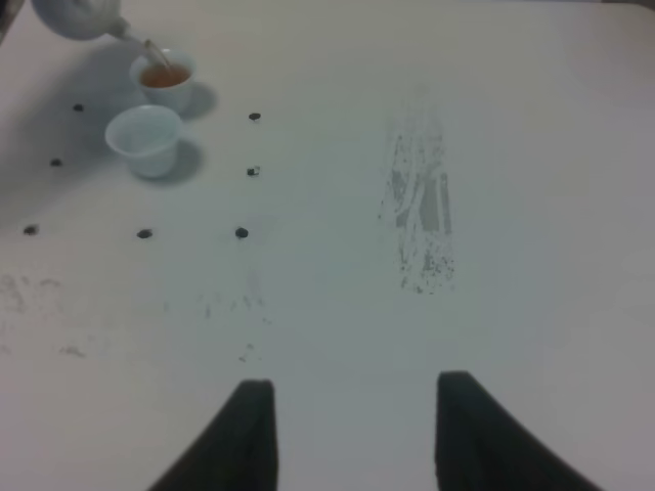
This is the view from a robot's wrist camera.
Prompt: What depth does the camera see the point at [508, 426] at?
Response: 95 mm

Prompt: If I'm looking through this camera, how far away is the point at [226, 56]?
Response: 615 mm

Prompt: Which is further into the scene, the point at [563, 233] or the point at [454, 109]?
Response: the point at [454, 109]

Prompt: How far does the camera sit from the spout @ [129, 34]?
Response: 541 mm

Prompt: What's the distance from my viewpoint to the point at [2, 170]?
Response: 518 mm

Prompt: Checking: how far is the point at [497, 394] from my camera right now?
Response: 396 mm

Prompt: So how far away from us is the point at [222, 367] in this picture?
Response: 406 mm

